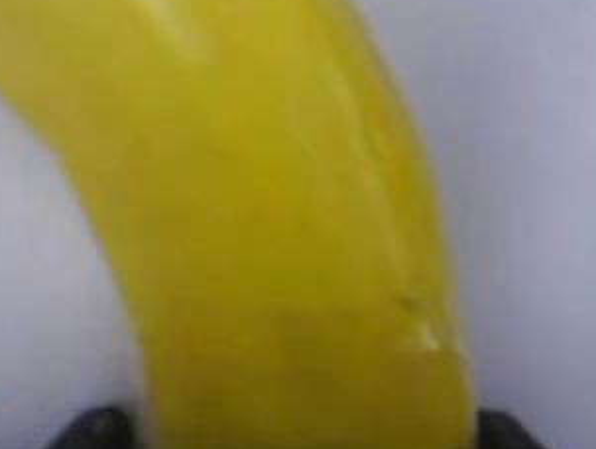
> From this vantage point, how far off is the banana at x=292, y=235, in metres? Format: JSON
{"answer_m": 0.098}
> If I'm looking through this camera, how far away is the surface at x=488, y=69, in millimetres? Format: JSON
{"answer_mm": 115}
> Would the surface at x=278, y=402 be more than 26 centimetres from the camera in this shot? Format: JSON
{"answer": false}
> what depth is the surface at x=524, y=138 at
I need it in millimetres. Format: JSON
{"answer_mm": 117}
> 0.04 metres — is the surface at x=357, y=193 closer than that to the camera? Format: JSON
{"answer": false}
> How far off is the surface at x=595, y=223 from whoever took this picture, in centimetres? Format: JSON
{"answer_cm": 12.0}
